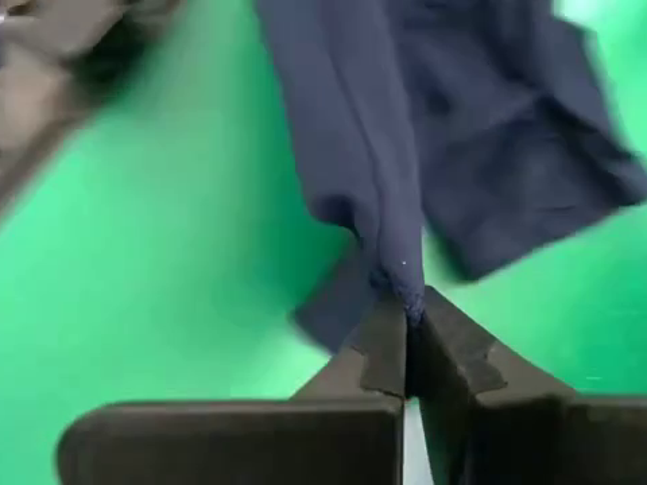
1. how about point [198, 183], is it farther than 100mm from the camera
Yes.
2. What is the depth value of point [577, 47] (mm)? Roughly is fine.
~292mm.
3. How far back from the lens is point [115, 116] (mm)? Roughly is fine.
~265mm.
